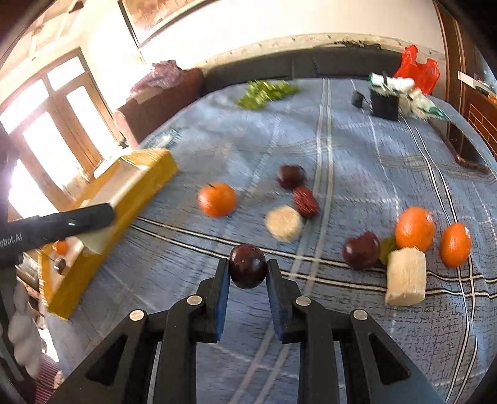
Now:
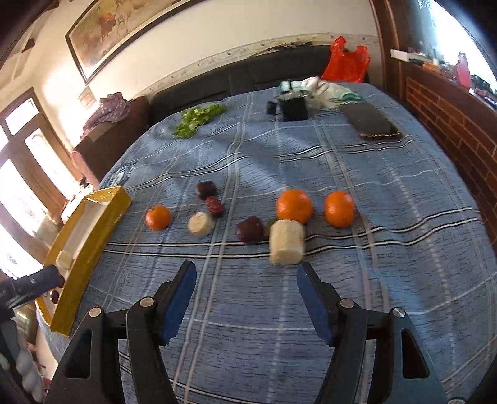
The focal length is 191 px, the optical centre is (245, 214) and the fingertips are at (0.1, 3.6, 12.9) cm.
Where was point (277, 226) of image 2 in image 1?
[404, 255]
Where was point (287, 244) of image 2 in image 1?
[418, 285]
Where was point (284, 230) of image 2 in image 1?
[415, 264]
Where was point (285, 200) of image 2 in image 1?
[412, 218]
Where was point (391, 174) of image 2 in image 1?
[485, 212]
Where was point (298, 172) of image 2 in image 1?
[404, 183]
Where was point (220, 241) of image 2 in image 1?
[311, 254]
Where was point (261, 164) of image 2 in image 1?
[363, 160]
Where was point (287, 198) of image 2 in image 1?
[414, 216]
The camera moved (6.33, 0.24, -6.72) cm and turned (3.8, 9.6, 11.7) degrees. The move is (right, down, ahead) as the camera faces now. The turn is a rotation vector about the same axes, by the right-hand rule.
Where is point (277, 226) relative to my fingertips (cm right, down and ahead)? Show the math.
In image 1: (404, 255)
Lens distortion: too large to triangulate
Depth by eye ≈ 17.3 cm
Right of the camera = (x − centre x) × depth ÷ focal length = (277 − 245) × 17.3 ÷ 191 = 2.9 cm
Down from the camera = (y − centre y) × depth ÷ focal length = (226 − 214) × 17.3 ÷ 191 = 1.1 cm
Offset = (right, down, depth) − fingertips = (2.9, 1.1, 17.3) − (0.1, 3.6, 12.9) = (2.8, -2.5, 4.4) cm
Would the fingertips close on that exact spot? no
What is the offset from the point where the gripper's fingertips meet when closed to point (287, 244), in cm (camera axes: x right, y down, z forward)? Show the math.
In image 1: (418, 285)
Lens distortion: too large to triangulate
Depth by eye ≈ 15.8 cm
Right of the camera = (x − centre x) × depth ÷ focal length = (287 − 245) × 15.8 ÷ 191 = 3.5 cm
Down from the camera = (y − centre y) × depth ÷ focal length = (244 − 214) × 15.8 ÷ 191 = 2.5 cm
Offset = (right, down, depth) − fingertips = (3.5, 2.5, 15.8) − (0.1, 3.6, 12.9) = (3.4, -1.1, 2.9) cm
Would the fingertips close on that exact spot? no
